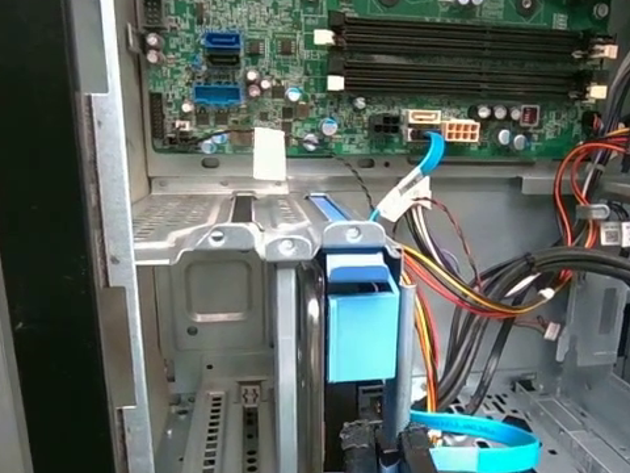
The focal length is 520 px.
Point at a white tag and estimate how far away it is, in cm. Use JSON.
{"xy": [269, 141], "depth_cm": 22.1}
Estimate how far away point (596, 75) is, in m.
0.270
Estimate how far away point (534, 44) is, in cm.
27.5
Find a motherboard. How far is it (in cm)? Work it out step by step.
Location: (360, 46)
Edge pixels: (142, 49), (613, 49)
Span in the image = 613 - 142 = 471 px
Actual span ~ 23.7 cm
Depth = focal length * actual span / span in the image = 520 * 23.7 / 471 = 26.2 cm
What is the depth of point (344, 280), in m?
0.142
